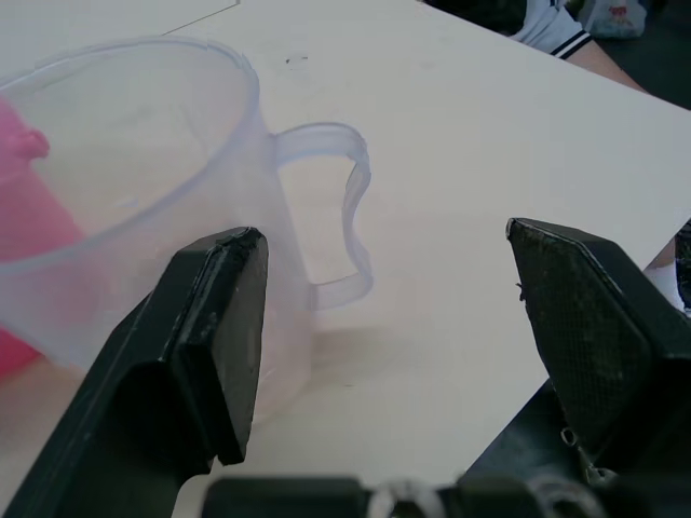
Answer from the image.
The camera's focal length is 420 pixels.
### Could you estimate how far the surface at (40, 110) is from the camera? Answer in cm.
about 12.1 cm

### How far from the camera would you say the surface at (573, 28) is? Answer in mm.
about 904 mm

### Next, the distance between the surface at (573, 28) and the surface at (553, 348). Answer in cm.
about 106.4 cm

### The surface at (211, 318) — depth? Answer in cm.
about 6.1 cm

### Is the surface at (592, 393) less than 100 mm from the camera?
yes

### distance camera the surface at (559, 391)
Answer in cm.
about 7.8 cm

